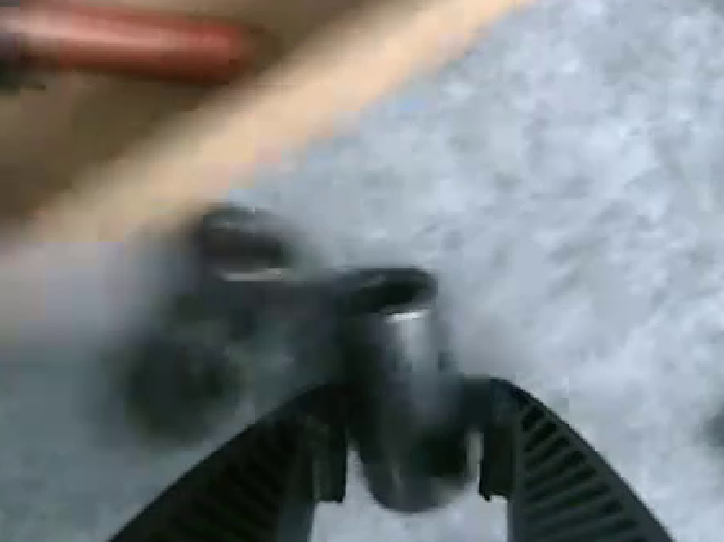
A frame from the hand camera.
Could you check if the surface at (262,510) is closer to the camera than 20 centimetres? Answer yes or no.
Yes.
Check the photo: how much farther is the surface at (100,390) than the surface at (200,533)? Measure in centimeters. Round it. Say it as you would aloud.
Four centimetres.
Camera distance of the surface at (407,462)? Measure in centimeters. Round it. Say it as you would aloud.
Eleven centimetres.
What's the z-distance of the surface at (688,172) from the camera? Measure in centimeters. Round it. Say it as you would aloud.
Eleven centimetres.
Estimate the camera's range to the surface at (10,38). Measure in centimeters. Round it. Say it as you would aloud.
Ten centimetres.
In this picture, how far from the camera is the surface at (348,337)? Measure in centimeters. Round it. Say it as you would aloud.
Eleven centimetres.
